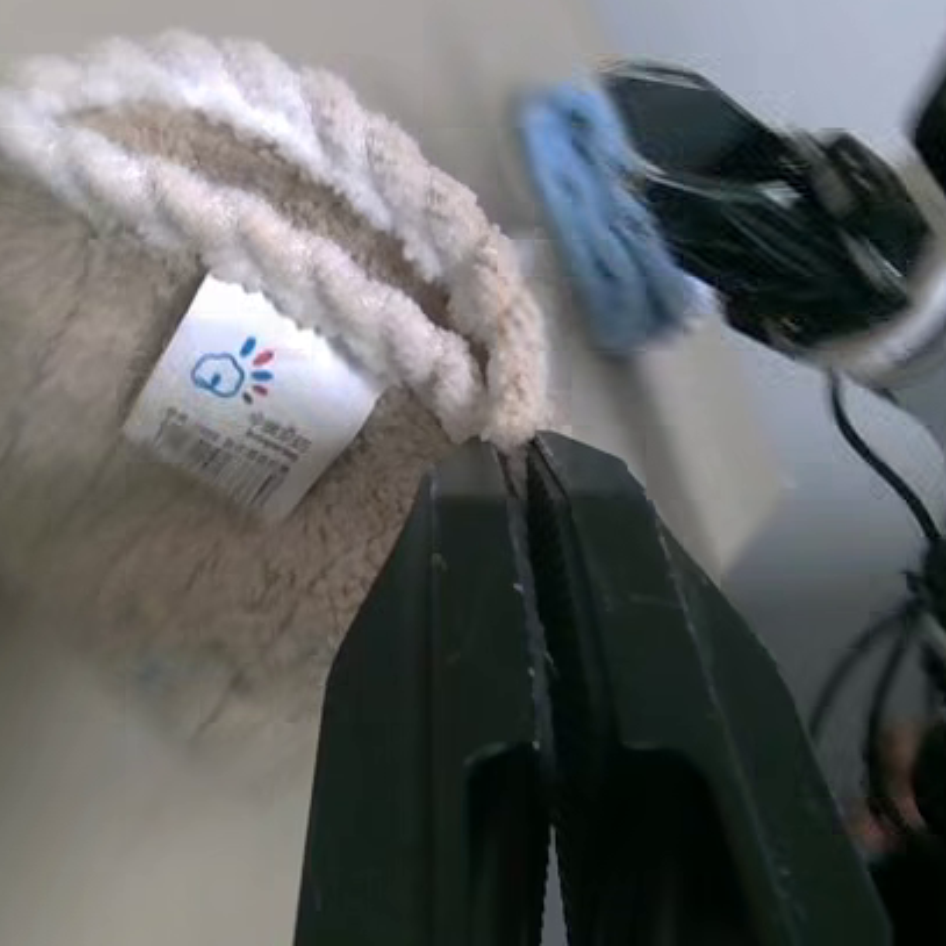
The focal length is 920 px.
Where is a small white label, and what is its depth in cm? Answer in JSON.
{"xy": [249, 396], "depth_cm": 11.9}
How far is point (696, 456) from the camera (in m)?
0.516
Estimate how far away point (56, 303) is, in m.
0.123
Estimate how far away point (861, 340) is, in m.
0.285
